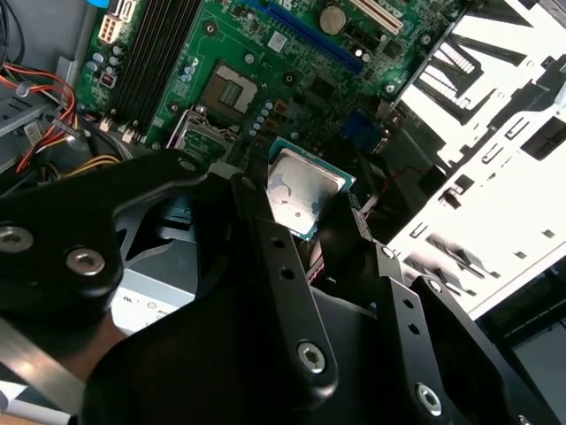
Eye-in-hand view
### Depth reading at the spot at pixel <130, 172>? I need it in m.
0.091 metres.

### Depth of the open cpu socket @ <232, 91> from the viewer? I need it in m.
0.305 metres.

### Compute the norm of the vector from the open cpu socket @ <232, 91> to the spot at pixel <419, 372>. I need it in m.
0.280 metres.

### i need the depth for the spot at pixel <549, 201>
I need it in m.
0.396 metres.

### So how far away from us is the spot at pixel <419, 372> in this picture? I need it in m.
0.073 metres.

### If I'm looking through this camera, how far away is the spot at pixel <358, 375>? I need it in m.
0.074 metres.

